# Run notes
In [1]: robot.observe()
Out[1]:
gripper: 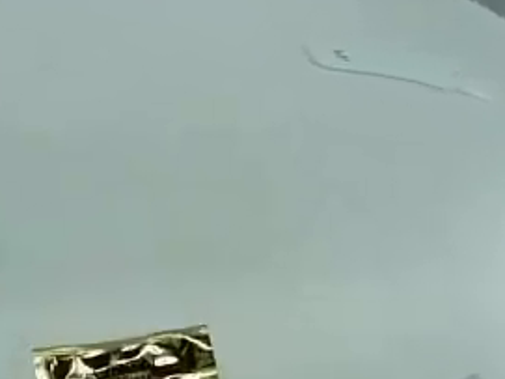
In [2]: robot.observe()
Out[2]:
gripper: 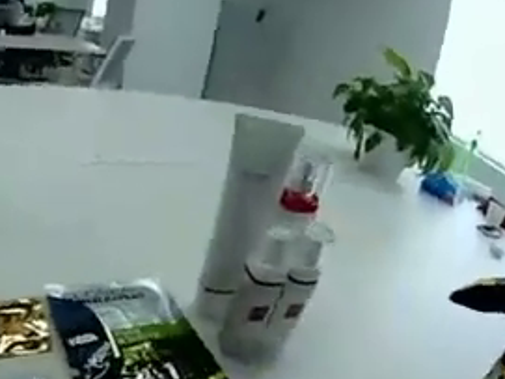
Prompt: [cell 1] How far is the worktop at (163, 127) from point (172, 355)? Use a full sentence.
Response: The actual distance between the worktop at (163, 127) and point (172, 355) is close to 18.0 centimeters.

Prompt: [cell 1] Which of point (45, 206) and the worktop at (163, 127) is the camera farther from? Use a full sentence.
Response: Of point (45, 206) and the worktop at (163, 127), the camera is farther from the worktop at (163, 127).

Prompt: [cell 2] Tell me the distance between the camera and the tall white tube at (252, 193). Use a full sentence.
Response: From where the picture was taken, the tall white tube at (252, 193) is about 31.0 centimeters away.

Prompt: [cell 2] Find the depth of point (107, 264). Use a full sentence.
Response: The camera sees point (107, 264) at a depth of 37.3 centimeters.

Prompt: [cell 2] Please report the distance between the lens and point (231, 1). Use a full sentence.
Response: Point (231, 1) has a depth from the camera of 369.4 centimeters.

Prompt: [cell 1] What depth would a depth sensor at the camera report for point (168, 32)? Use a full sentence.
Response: The depth of point (168, 32) is 36.1 centimeters.

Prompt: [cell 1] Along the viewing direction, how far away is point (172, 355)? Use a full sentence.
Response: The depth of point (172, 355) is 12.3 centimeters.

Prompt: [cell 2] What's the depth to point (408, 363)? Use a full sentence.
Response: The camera is separated from point (408, 363) by 38.8 centimeters.

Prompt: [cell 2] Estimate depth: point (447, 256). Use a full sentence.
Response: The camera's distance to point (447, 256) comes out to 74.6 centimeters.

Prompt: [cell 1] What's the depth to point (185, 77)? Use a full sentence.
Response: Point (185, 77) appears at a camera distance of 31.4 centimeters.

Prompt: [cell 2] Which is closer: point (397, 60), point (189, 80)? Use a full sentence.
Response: Of the two, point (397, 60) and point (189, 80), the one nearest the camera is point (397, 60).

